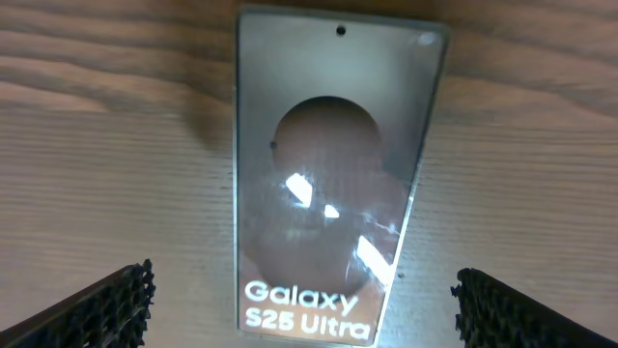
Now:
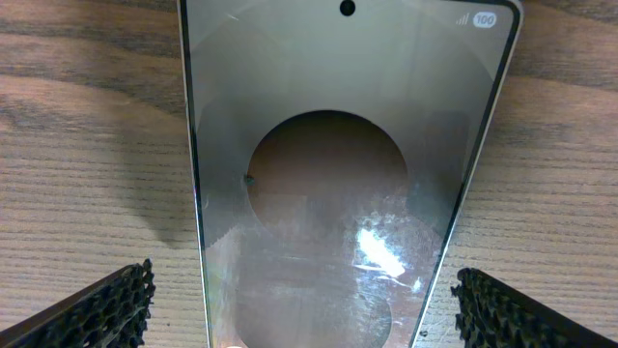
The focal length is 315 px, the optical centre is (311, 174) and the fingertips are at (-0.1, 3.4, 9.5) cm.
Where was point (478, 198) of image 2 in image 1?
[435, 164]
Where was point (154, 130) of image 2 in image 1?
[208, 112]
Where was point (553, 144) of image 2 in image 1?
[485, 124]
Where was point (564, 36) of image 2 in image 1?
[484, 50]
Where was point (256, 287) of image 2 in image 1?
[274, 230]
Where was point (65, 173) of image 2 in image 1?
[140, 143]
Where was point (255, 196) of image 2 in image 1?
[277, 158]
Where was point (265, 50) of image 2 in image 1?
[289, 58]
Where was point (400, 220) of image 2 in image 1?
[378, 176]
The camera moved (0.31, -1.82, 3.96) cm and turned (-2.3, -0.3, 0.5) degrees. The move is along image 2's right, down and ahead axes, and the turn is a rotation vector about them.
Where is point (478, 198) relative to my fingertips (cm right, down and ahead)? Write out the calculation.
In image 1: (435, 164)
Lens distortion: small
Corrected for the turn = (435, 164) rotated by (2.3, 0.3, -0.5) degrees = (437, 150)
Disparity in y = 150 − 198 = -48 px
Pixels from centre = 150 − 174 = -24 px
Depth = (focal length × move down − pixels from centre × move ahead) ÷ disparity = (315 × (-1.82) − (-24) × 3.96) ÷ (-48) = (-573.3 − (-95.04)) ÷ (-48) = -478.26 ÷ (-48) = 10.0 cm
Right of the camera = (x − centre x) × depth ÷ focal length = (478 − 311) × 10.0 ÷ 315 = 5.3 cm
Down from the camera = (y − centre y) × depth ÷ focal length = (198 − 174) × 10.0 ÷ 315 = 0.8 cm
From the fingertips = (right, down, depth) − fingertips = (5.3, 0.8, 10.0) − (-0.1, 3.4, 9.5) = (5.4, -2.6, 0.5) cm
Between the fingers? no
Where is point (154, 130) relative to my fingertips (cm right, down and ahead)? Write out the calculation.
In image 1: (208, 112)
Lens distortion: small
Corrected for the turn = (208, 112) rotated by (2.3, 0.3, -0.5) degrees = (208, 100)
Disparity in x = 208 − 154 = 54 px
Pixels from centre = 208 − 311 = -103 px
Depth = (focal length × move right − pixels from centre × move ahead) ÷ disparity = (315 × 0.31 − (-103) × 3.96) ÷ 54 = (97.65 − (-407.88)) ÷ 54 = 505.53 ÷ 54 = 9.4 cm
Right of the camera = (x − centre x) × depth ÷ focal length = (154 − 311) × 9.4 ÷ 315 = -4.7 cm
Down from the camera = (y − centre y) × depth ÷ focal length = (130 − 174) × 9.4 ÷ 315 = -1.3 cm
From the fingertips = (right, down, depth) − fingertips = (-4.7, -1.3, 9.4) − (-0.1, 3.4, 9.5) = (-4.6, -4.7, -0.1) cm
Between the fingers? no
